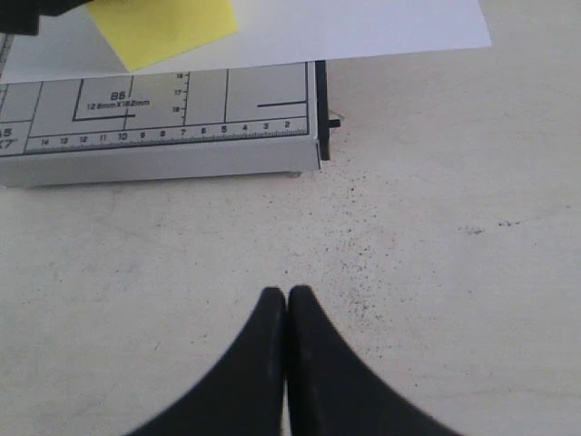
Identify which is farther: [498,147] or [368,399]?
[498,147]

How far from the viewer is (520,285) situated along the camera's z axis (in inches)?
7.92

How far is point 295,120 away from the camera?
20.7cm

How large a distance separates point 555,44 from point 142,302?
0.259 metres

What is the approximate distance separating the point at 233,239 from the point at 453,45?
0.473 ft

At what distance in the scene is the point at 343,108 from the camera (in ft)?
0.826

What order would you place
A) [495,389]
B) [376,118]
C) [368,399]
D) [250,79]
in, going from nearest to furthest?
[368,399]
[495,389]
[250,79]
[376,118]

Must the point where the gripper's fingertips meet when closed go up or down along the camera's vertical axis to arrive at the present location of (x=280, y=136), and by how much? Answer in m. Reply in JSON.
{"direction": "up", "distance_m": 0.061}

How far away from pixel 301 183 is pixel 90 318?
0.126 m

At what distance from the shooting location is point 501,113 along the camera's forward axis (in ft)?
0.774

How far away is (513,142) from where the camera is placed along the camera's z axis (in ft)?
0.751

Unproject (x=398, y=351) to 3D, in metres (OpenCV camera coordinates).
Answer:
(0.048, 0.067, 0.197)

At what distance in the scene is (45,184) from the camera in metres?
0.247

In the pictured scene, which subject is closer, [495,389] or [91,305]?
[495,389]

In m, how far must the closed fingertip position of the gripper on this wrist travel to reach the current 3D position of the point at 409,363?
0.100

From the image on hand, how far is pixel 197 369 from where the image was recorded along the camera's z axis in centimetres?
20.7

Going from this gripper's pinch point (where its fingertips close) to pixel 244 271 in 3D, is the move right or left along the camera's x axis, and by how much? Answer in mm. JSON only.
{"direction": "left", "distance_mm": 21}

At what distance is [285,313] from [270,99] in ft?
0.448

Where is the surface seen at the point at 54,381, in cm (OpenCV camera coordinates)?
(-11.1, 8.6, 21.4)

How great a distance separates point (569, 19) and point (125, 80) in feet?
0.807

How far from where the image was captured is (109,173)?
234mm

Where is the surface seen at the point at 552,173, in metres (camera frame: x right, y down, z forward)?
(0.128, -0.012, 0.219)

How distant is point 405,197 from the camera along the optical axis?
0.225m

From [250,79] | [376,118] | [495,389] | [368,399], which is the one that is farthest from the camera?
[376,118]

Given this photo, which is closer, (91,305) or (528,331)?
(528,331)

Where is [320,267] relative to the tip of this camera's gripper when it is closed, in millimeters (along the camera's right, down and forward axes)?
(16, 1, 97)

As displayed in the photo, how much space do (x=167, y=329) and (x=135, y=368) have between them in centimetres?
2.2
